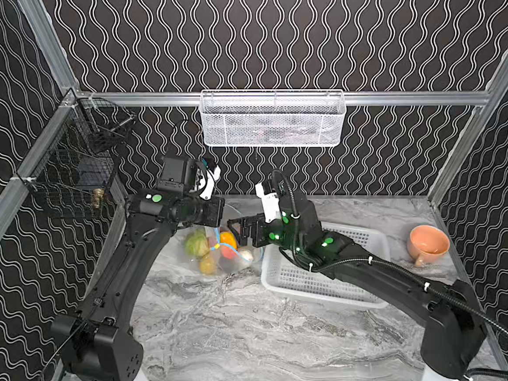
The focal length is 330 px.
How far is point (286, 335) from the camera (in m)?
0.902
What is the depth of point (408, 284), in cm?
51.5
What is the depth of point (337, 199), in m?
1.228
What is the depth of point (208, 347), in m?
0.880
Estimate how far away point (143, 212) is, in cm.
53.3
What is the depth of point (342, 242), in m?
0.622
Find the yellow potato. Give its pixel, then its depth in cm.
(208, 264), 96.4 cm
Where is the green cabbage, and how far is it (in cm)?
(197, 242), 100.2 cm
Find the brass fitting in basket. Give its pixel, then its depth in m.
(97, 193), 0.829 m
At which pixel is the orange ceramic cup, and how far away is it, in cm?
(425, 243), 106.5 cm
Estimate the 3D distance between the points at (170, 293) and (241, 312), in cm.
22.2
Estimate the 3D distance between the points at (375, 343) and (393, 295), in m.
0.429
